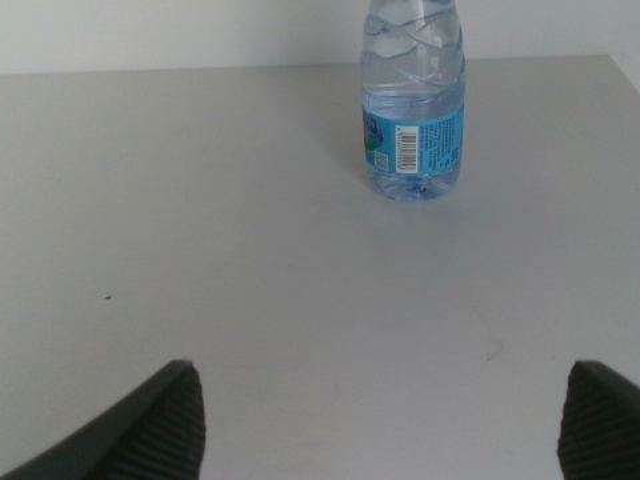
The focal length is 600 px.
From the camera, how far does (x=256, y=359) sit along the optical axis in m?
0.304

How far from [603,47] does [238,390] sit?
0.512m

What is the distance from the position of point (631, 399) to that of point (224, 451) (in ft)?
0.661

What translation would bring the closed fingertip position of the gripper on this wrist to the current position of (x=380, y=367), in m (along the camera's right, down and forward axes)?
(0.018, 0.030, 0.175)

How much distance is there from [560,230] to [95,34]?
49.1 cm

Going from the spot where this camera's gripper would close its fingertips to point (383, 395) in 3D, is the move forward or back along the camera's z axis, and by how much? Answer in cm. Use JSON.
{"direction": "forward", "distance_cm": 16.1}

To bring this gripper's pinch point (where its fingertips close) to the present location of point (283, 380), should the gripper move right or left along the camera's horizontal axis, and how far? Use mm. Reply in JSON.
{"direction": "left", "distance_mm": 30}

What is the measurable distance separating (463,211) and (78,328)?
24.5cm

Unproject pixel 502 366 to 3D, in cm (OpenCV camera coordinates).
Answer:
(8.8, 6.1, 28.7)

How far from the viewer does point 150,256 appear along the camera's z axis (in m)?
0.382

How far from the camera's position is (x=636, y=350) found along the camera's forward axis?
0.947 ft

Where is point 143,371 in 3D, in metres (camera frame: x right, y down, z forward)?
(-0.088, 0.065, 0.304)

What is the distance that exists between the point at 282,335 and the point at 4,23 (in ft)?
1.627

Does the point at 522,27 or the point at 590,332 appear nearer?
the point at 590,332

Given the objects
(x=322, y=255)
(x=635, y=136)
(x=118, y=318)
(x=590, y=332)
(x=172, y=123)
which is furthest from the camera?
(x=172, y=123)

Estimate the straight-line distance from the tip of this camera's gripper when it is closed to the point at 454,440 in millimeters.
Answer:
154

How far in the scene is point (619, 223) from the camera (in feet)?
1.225

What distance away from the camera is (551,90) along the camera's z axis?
545 millimetres

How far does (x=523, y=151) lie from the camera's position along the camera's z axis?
1.499 ft

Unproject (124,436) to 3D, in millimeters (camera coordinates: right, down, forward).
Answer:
(-28, 28, 87)

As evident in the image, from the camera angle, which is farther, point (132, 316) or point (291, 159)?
point (291, 159)

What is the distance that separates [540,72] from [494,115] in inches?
4.27

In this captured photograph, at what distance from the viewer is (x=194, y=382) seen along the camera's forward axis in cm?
11.3

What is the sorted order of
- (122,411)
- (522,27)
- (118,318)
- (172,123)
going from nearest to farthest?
(122,411), (118,318), (172,123), (522,27)

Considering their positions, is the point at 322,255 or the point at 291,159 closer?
the point at 322,255

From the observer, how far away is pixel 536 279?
1.105 feet

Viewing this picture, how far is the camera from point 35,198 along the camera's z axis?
1.470ft
